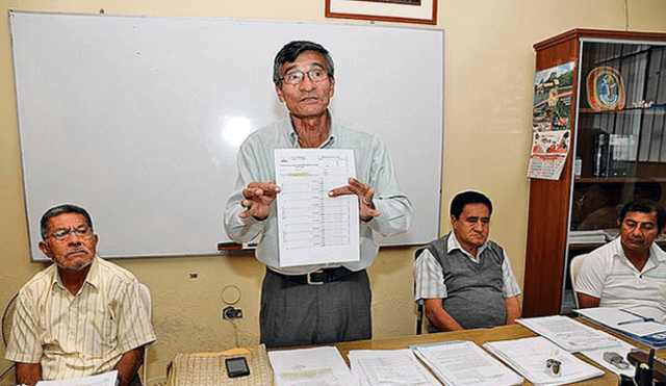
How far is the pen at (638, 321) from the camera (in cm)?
184.0
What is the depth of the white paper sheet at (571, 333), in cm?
171.9
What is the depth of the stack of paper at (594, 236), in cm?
280.7
